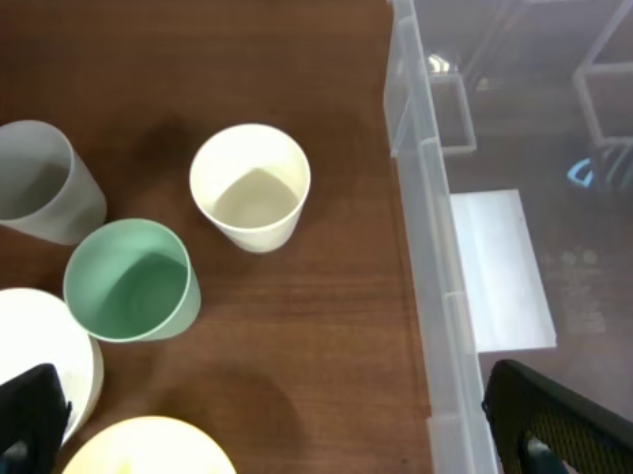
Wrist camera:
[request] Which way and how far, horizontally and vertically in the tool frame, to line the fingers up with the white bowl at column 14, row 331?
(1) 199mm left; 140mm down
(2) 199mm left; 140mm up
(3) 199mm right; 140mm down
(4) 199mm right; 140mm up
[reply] 1
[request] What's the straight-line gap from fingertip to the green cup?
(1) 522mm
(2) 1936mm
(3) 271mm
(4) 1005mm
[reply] 3
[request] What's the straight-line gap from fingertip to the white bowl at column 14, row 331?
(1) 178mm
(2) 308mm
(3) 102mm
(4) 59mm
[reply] 2
